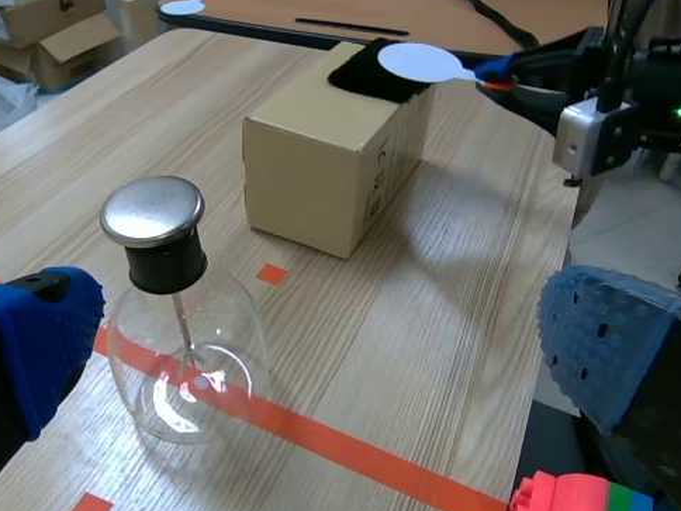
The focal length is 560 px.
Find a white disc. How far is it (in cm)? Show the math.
Location: (415, 61)
Opposite edges: (377, 55), (470, 71)
Size in pixels = sqrt((470 - 377)^2 + (71 - 55)^2) = 94 px
Real size: about 7.8 cm
Depth = focal length * real size / size in pixels = 560 * 7.8 / 94 = 46.5 cm
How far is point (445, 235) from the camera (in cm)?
47.2
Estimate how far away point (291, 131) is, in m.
0.402
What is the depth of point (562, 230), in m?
0.473
